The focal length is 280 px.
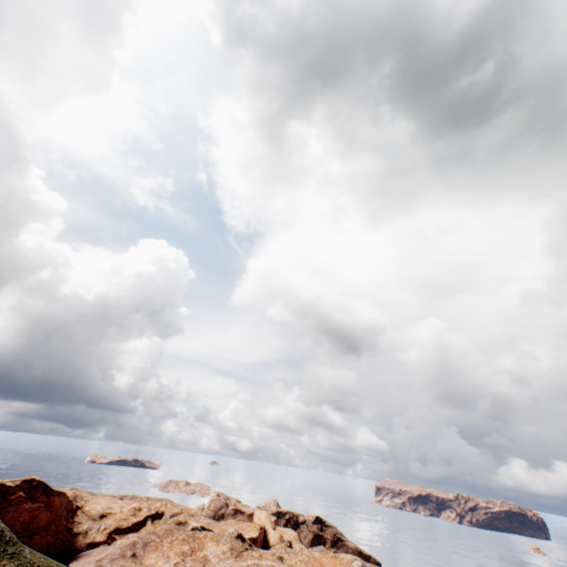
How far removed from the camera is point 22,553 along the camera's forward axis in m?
29.3

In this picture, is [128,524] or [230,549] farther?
[128,524]

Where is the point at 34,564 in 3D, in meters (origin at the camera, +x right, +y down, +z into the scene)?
(-26.08, 29.52, 29.75)

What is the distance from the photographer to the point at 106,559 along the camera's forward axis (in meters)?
36.0

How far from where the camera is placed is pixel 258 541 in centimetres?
6444

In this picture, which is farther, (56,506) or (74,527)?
(74,527)

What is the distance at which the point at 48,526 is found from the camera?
1647 inches

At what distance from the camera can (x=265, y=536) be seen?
71312mm

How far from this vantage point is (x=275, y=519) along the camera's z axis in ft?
257

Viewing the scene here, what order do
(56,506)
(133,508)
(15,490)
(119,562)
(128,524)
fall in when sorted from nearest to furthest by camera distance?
1. (119,562)
2. (15,490)
3. (56,506)
4. (128,524)
5. (133,508)

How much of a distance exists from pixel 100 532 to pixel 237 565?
29.8m

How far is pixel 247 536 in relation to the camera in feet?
205

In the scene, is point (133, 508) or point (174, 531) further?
point (133, 508)

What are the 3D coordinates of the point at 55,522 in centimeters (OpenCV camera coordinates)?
(-3445, 3606, 4281)

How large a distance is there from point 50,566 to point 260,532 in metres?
50.4

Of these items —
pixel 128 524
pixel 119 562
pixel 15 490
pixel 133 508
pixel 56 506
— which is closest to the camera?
pixel 119 562

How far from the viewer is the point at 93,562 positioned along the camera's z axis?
115 ft

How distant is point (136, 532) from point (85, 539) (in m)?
10.8

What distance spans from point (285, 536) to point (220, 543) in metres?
31.5

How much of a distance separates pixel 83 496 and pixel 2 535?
44181 mm

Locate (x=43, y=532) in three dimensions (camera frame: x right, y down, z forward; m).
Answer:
(-34.79, 36.08, 41.16)

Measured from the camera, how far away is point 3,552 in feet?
90.5

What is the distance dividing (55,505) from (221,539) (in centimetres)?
2758
